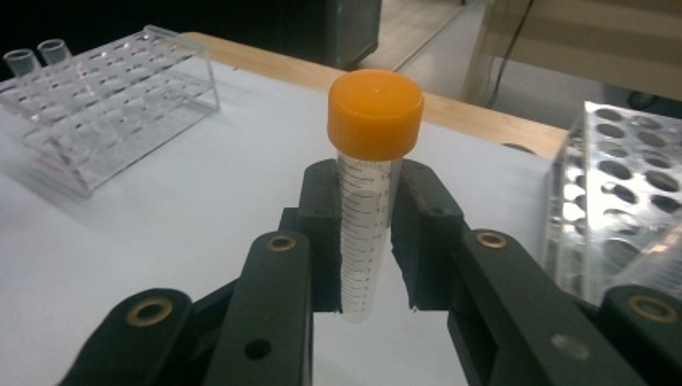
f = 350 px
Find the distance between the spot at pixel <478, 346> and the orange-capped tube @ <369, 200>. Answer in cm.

It comes to 3.8 cm.

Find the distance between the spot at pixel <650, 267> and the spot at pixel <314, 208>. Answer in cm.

It comes to 13.5 cm.

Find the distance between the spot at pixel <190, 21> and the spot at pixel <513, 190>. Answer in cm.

It comes to 124.8 cm.

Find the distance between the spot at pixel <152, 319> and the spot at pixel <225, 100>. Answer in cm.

It comes to 37.0 cm.

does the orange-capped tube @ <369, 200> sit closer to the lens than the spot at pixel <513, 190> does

yep

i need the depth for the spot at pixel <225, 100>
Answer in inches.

About 15.4 in.

